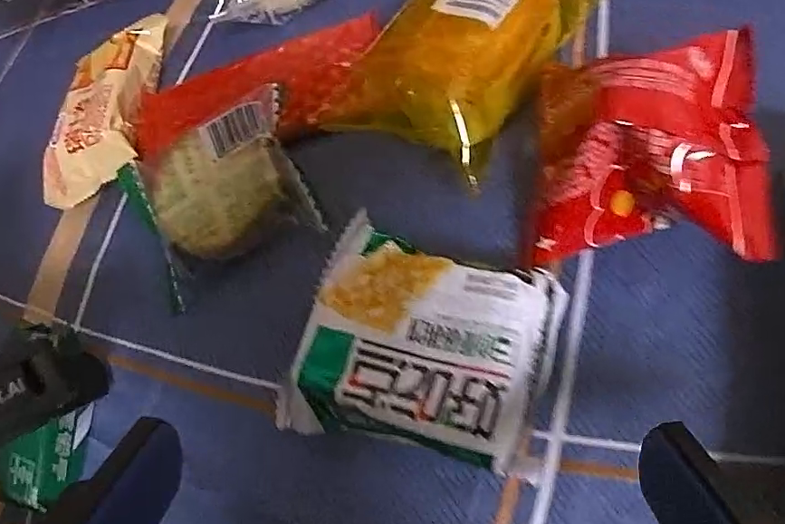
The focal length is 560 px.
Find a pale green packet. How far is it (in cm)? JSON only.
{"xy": [433, 351], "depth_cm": 14.0}
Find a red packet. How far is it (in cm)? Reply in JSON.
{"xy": [645, 139], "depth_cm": 12.7}
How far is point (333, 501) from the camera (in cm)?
15.8
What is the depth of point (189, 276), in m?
0.206
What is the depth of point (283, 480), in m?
0.164
